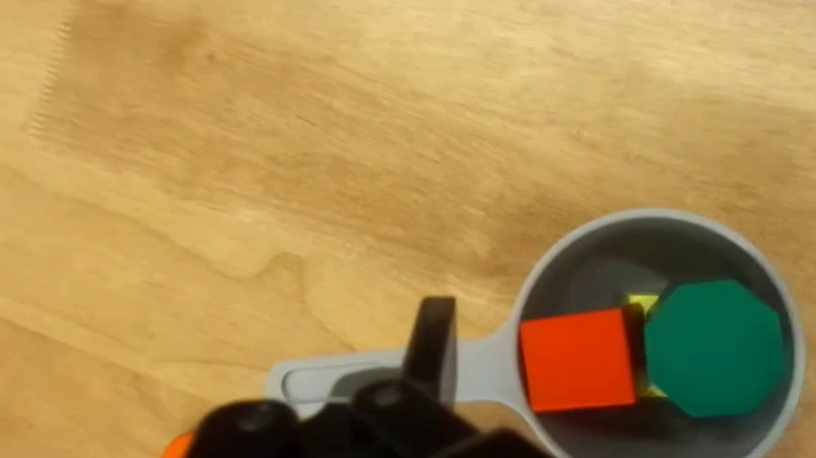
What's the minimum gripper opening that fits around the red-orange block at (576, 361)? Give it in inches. 1.2 in.
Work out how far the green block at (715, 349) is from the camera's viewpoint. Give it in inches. 8.3 in.
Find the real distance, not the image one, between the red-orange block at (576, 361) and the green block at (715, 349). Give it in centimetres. 4.0 cm.
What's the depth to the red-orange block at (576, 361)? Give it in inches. 8.5 in.
